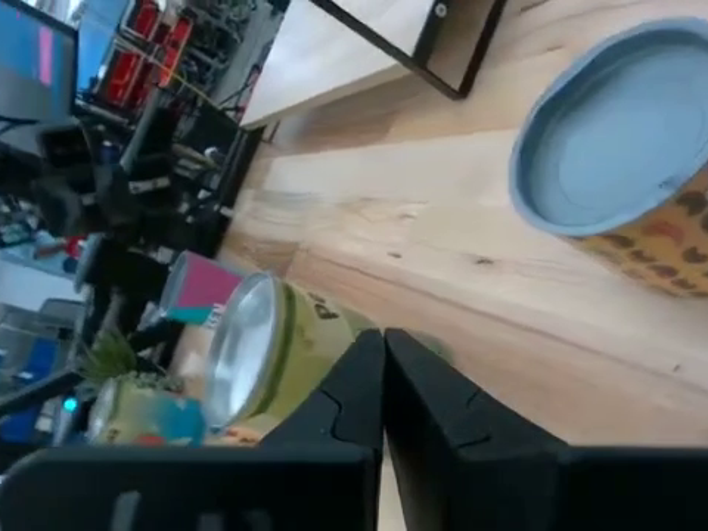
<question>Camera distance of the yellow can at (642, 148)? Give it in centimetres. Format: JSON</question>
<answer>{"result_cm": 12.9}</answer>
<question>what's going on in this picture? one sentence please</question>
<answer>a tilted view of a light wooden tabletop with some cans and containers on it, black gripper fingers at the bottom, and a cluttered workspace in the background.</answer>
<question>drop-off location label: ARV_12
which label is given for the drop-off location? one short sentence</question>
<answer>the drop-off location is labelled ARV_12.</answer>
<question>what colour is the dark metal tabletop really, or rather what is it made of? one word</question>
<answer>wood</answer>
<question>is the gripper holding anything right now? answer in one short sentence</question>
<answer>no, its fingers look closed with nothing held between them.</answer>
